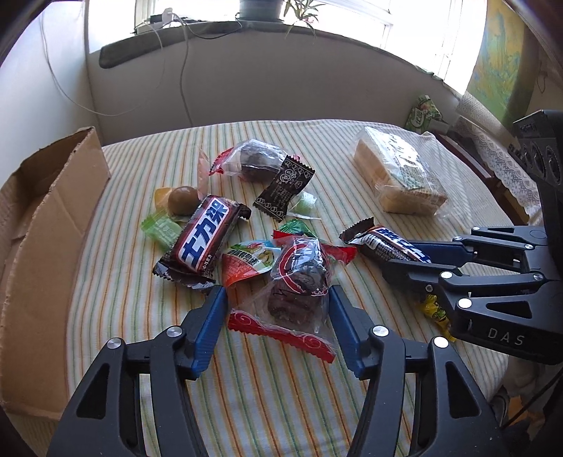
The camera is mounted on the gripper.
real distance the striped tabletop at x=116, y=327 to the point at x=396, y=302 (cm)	18.3
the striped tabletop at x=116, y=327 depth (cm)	9.6
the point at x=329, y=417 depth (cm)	8.2
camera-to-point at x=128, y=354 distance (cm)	5.9
